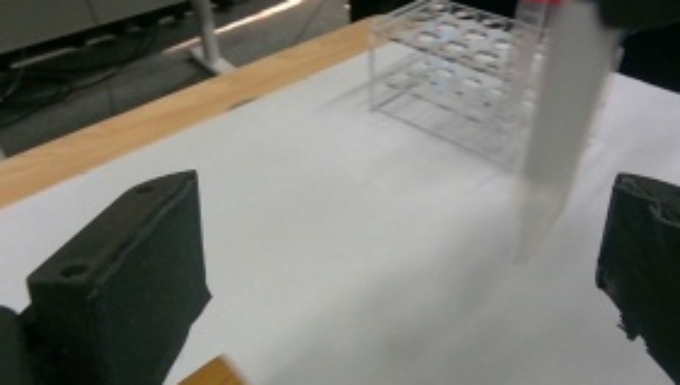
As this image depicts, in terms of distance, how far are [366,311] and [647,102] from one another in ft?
1.008

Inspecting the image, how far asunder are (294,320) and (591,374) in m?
0.145

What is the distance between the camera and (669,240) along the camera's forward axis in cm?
7.7

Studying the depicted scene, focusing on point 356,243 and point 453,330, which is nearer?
point 453,330

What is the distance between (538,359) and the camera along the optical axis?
24.8 centimetres

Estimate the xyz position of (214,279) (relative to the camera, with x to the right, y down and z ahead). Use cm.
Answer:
(-7.0, 4.9, 29.7)

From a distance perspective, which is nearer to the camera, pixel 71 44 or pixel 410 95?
pixel 410 95

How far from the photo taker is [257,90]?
0.504 metres

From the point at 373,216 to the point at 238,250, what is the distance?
0.085 meters

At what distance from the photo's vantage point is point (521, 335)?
25.9 cm

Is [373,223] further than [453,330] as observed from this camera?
Yes

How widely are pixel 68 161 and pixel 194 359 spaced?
249 millimetres

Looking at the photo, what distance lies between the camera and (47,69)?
1.911 meters

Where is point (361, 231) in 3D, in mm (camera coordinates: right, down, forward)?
(13, 24, 321)

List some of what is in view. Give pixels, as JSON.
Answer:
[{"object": "clear plastic rack", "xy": [458, 76]}]

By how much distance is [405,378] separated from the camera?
244 millimetres

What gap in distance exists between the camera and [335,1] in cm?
233.5

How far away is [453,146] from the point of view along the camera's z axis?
1.254ft
